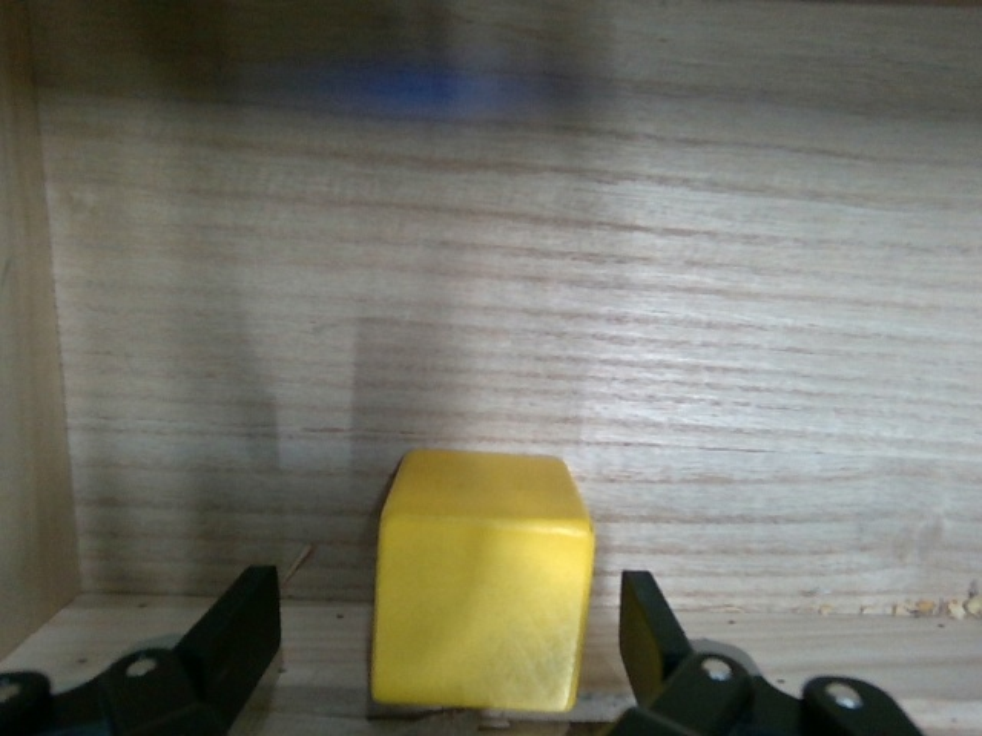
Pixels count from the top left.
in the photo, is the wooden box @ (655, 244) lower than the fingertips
No
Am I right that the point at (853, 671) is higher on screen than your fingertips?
No
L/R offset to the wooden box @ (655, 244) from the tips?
5.8 centimeters to the right
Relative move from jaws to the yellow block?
0.8 centimeters to the right, 2.5 centimeters up, 2.7 centimeters back
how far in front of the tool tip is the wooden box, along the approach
Approx. 1.9 centimeters
